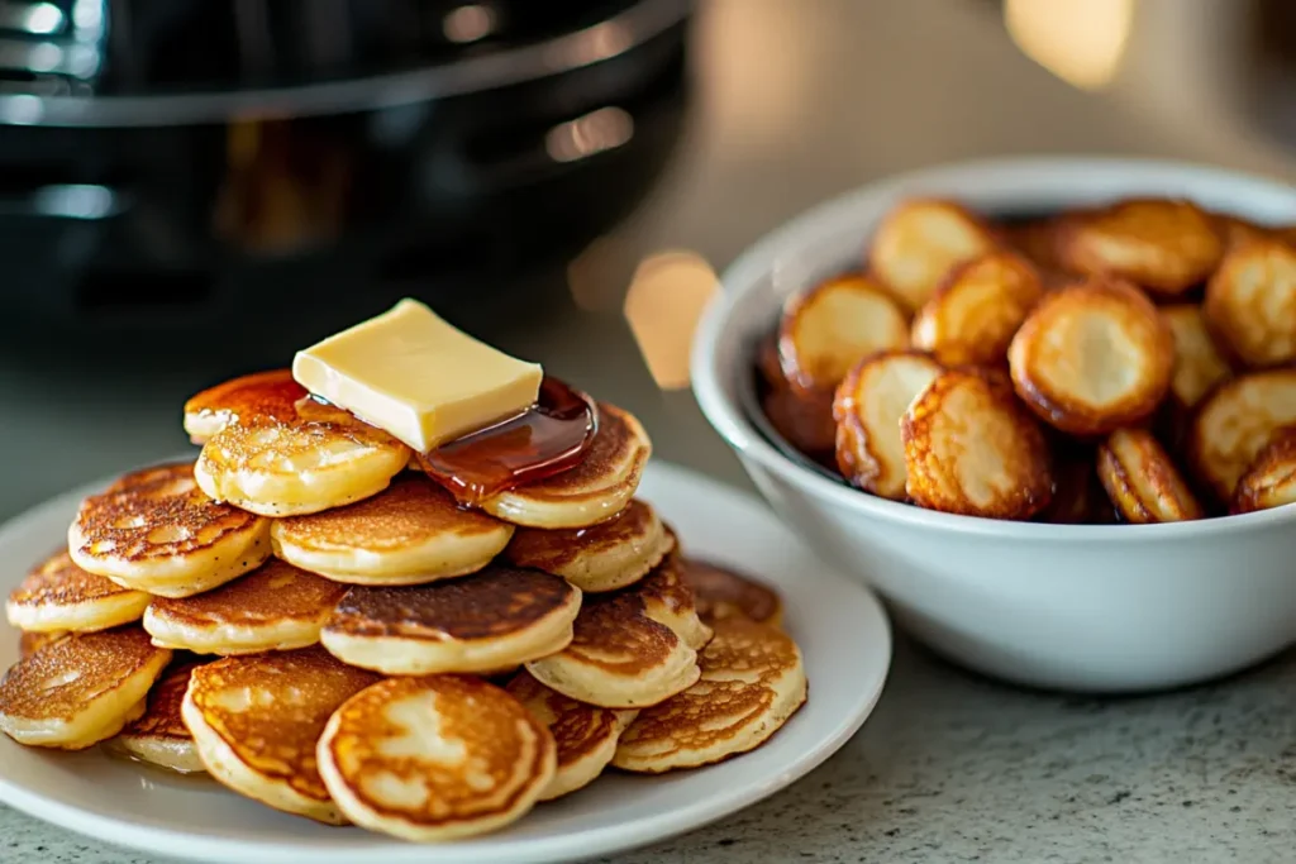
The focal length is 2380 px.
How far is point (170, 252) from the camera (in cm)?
50.8
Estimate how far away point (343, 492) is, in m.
0.409
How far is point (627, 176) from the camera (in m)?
0.565
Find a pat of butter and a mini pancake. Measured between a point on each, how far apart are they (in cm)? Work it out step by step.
Pat of butter: pixel (418, 377), depth ≈ 42.2 cm
Mini pancake: pixel (454, 624), depth ≈ 39.2 cm
Offset across the image ≈ 4.2 cm
Depth offset = 42.2 - 39.2 = 3.0 cm
Straight-line distance = √(offset across the image² + depth offset²) = √(4.2² + 3.0²) = 5.2 cm
